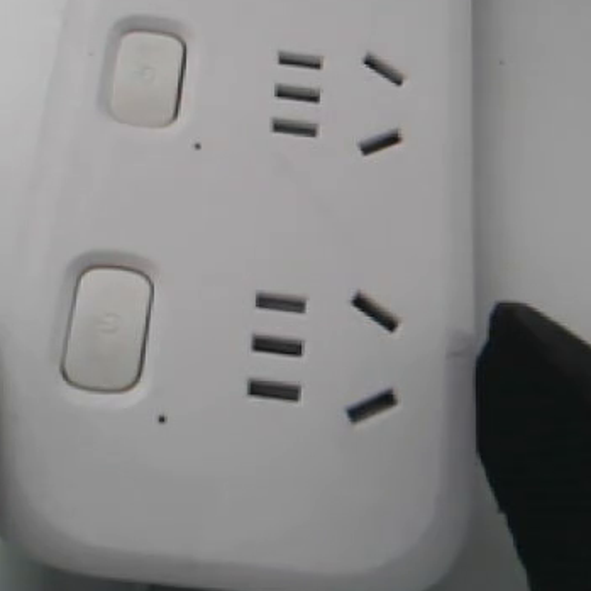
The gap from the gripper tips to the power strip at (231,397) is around 1.2 cm.
